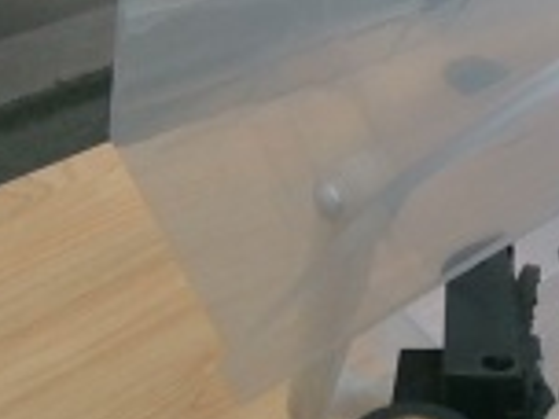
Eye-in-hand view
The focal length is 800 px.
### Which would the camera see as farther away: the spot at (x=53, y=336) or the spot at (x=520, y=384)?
the spot at (x=53, y=336)

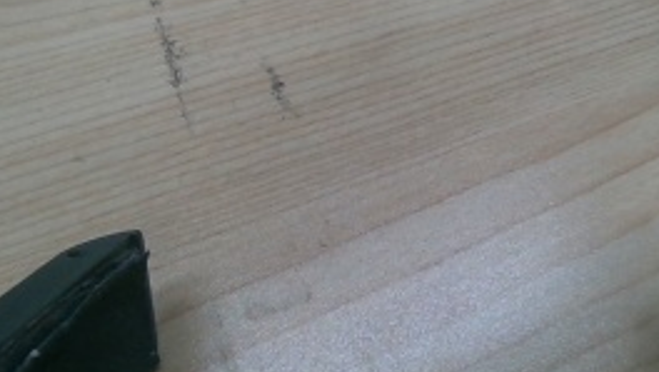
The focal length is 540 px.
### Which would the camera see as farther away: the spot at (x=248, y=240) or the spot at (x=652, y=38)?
the spot at (x=652, y=38)

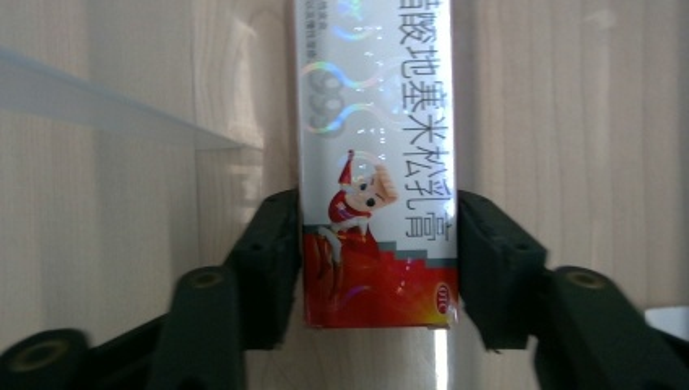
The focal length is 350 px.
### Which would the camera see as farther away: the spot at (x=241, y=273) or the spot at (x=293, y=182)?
the spot at (x=293, y=182)

